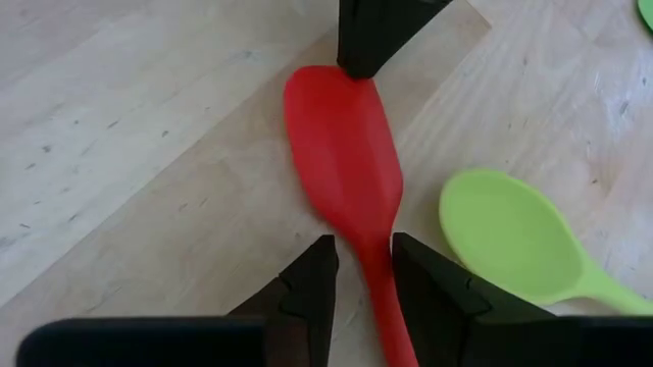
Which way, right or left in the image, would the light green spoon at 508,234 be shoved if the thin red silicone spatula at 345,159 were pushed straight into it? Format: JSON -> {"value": "right"}
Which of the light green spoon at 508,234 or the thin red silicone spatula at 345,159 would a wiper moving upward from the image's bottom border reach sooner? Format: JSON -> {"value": "the light green spoon"}
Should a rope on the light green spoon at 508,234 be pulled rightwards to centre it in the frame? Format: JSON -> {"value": "no"}
